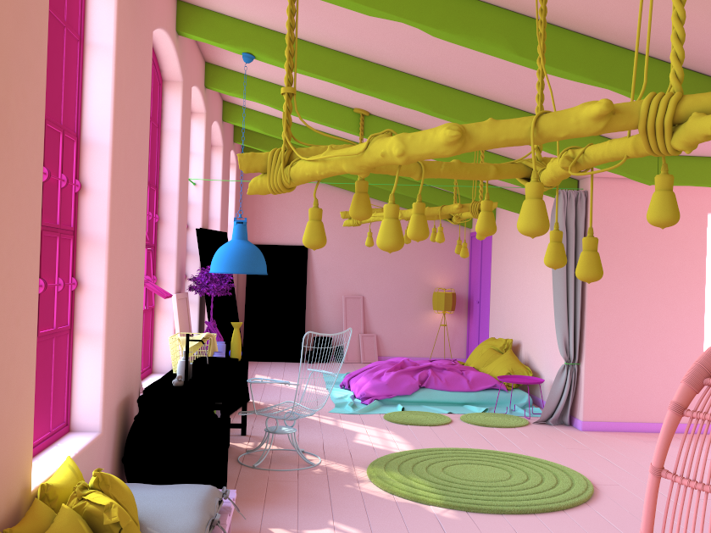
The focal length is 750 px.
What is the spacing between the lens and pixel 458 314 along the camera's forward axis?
14694 mm

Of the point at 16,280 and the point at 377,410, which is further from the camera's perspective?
the point at 377,410

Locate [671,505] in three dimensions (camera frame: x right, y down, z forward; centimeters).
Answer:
(248, 187, 593)

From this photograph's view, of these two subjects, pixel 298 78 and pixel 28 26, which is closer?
pixel 28 26

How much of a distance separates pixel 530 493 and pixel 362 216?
3637mm

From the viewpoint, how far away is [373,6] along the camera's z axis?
4786 mm

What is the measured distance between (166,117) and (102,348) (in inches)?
128

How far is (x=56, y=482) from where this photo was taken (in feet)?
11.2

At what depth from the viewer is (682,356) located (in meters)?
8.78

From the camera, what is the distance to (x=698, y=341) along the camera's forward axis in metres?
8.80

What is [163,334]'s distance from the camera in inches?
283

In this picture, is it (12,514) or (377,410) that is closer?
(12,514)

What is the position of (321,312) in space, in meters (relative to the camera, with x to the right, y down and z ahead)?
(-0.66, 0.88, 14.50)

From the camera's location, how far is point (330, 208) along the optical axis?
47.6 feet

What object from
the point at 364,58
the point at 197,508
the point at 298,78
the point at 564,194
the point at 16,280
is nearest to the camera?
the point at 16,280

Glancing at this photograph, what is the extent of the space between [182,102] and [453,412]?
5.08 meters

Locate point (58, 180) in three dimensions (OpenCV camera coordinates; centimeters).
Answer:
(-170, -49, 428)

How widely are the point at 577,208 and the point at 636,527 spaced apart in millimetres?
4288

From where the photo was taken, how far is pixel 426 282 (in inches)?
577

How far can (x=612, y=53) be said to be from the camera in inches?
193

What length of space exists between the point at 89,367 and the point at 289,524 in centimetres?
174

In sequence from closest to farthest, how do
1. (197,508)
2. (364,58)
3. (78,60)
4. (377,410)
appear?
(197,508), (78,60), (364,58), (377,410)

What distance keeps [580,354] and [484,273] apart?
4.87 meters
